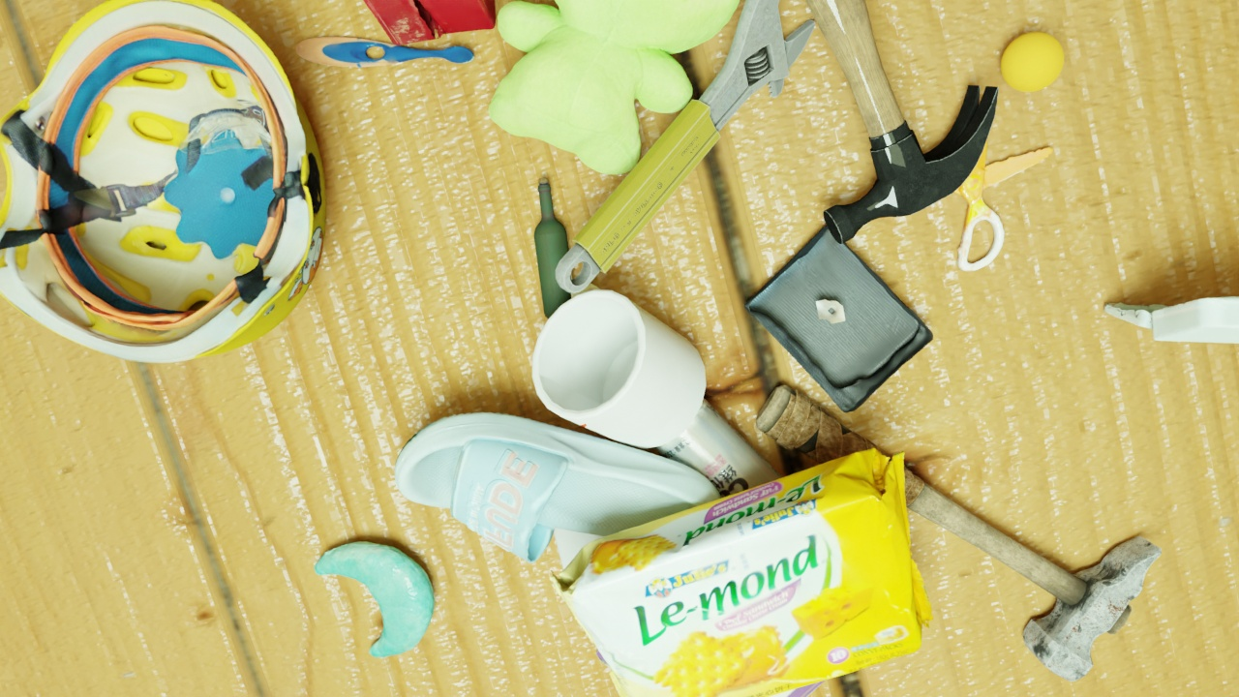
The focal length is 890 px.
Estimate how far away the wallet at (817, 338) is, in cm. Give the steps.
Opposite edges: (788, 263), (892, 374)
Actual span ≈ 11.4 cm
Span in the image = √((892 - 788)² + (374 - 263)²) = 152 px
Depth = focal length × actual span / span in the image = 890 × 11.4 / 152 = 66.8 cm
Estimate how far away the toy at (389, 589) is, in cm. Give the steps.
Opposite edges: (346, 543), (416, 646)
Actual span ≈ 10.0 cm
Span in the image = √((416 - 346)² + (646 - 543)²) = 125 px
Depth = focal length × actual span / span in the image = 890 × 10.0 / 125 = 71.2 cm
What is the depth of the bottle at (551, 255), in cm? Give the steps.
Opposite edges: (543, 177), (559, 306)
Actual span ≈ 9.8 cm
Span in the image = √((559 - 543)² + (306 - 177)²) = 130 px
Depth = focal length × actual span / span in the image = 890 × 9.8 / 130 = 67.1 cm
